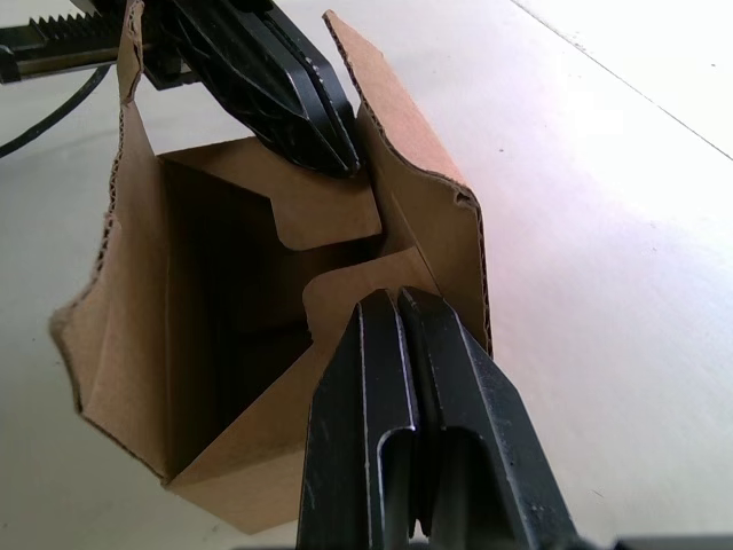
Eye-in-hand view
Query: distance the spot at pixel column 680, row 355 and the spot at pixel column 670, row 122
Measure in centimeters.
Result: The spot at pixel column 680, row 355 and the spot at pixel column 670, row 122 are 15.6 cm apart.
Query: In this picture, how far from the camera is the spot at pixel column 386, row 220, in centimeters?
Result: The depth of the spot at pixel column 386, row 220 is 12.2 cm.
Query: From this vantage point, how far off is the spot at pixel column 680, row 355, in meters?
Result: The camera is separated from the spot at pixel column 680, row 355 by 0.152 m.
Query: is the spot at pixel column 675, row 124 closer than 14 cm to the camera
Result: no
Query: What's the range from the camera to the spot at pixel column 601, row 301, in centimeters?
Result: The spot at pixel column 601, row 301 appears at a camera distance of 16.9 cm.
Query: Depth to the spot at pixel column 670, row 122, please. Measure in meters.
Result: Looking through the camera, the spot at pixel column 670, row 122 is about 0.244 m away.
